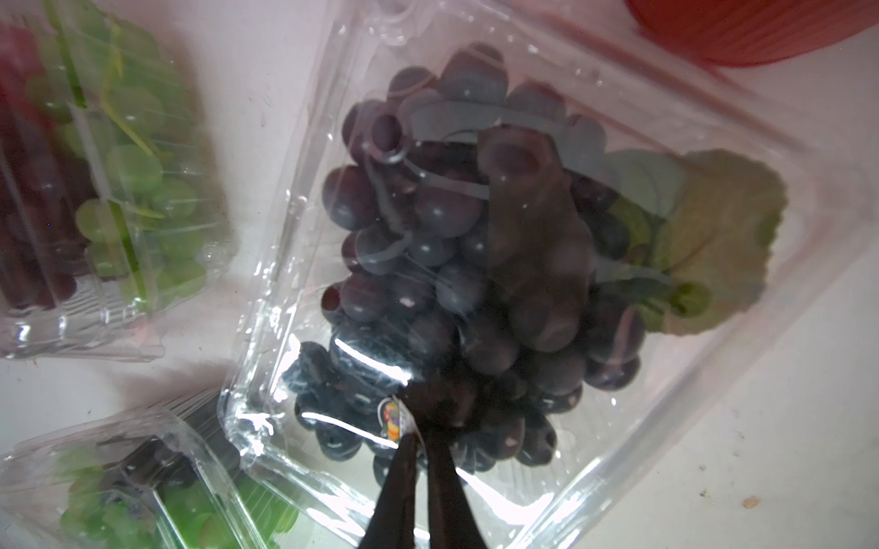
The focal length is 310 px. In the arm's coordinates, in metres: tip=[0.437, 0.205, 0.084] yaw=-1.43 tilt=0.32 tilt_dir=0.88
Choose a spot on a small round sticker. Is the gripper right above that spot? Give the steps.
Small round sticker: pixel (393, 417)
Where the gripper would land: (456, 344)
Offset right in the image ≈ -0.011 m
Offset up in the image ≈ 0.008 m (measured in the arm's xy plane; from this camera angle, the point appears below the landing spot)
Image right, in the arm's axes = (cos(yaw), sin(yaw)) = (cos(-1.43), sin(-1.43)) = (0.140, -0.990)
Image up, in the arm's axes = (-sin(yaw), cos(yaw)) = (0.990, 0.140)
Move = offset right · image right + offset up · image up = -0.011 · (0.140, -0.990) + 0.008 · (0.990, 0.140) = (0.006, 0.012) m
New position = tip + move = (0.437, 0.205) + (0.006, 0.012) = (0.443, 0.217) m
Length of the move = √(0.006² + 0.012²) = 0.013 m
Lined up (within 0.02 m)? 0.013 < 0.02, so yes
